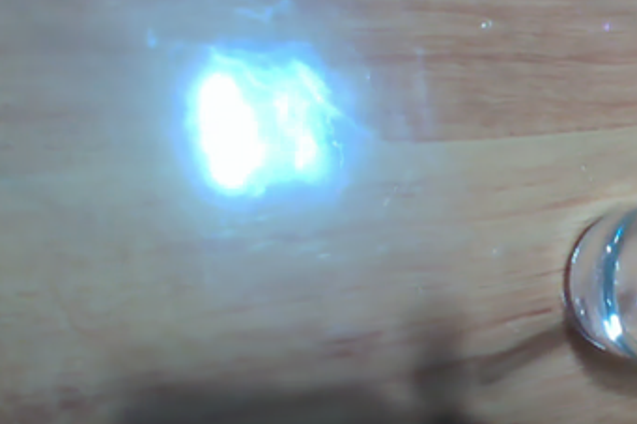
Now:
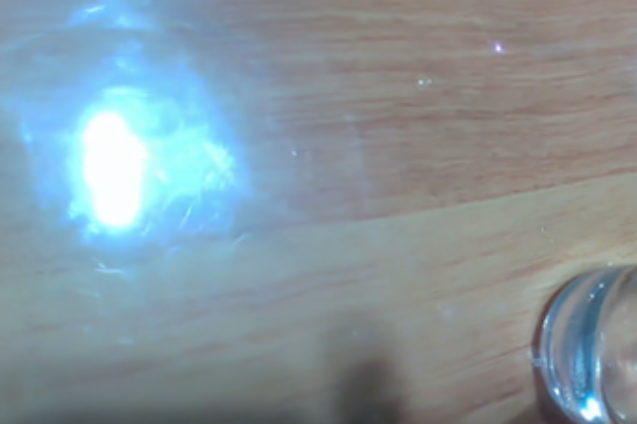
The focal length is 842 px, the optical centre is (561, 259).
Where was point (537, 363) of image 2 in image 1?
[566, 287]
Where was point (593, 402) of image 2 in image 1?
[611, 320]
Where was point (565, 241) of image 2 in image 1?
[602, 180]
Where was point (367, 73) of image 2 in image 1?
[436, 14]
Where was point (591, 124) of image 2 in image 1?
[636, 76]
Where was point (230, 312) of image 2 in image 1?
[303, 209]
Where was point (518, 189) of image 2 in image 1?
[563, 128]
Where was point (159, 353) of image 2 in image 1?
[242, 236]
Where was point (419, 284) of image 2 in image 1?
[467, 204]
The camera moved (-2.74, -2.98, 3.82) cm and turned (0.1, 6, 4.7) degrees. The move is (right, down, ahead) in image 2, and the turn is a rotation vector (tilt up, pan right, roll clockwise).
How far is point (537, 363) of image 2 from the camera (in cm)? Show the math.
Same point in image 1: (566, 287)
Lens distortion: small
Without the rotation = (566, 287) rotated by (-0.1, -6, -4.7) degrees = (480, 292)
Shift in y = 292 - 363 = -71 px
Pixels from centre = 292 - 259 = 33 px
Depth = (focal length × move down - pixels from centre × move ahead) / shift = (842 × (-2.98) - 33 × 3.82) / (-71) = (-2509.16 - 126.06) / (-71) = -2635.22 / (-71) = 37.1 cm
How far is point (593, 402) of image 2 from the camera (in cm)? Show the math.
Same point in image 1: (611, 320)
Lens distortion: small
Without the rotation = (611, 320) rotated by (-0.1, -6, -4.7) degrees = (528, 321)
Shift in y = 321 - 402 = -81 px
Pixels from centre = 321 - 259 = 62 px
Depth = (focal length × move down - pixels from centre × move ahead) / shift = (842 × (-2.98) - 62 × 3.82) / (-81) = (-2509.16 - 236.84) / (-81) = -2746 / (-81) = 33.9 cm
